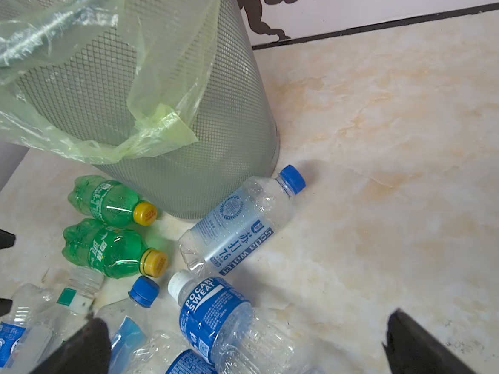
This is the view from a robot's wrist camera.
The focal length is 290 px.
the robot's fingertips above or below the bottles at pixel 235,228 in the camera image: Below.
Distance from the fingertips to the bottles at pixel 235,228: 0.22 meters.
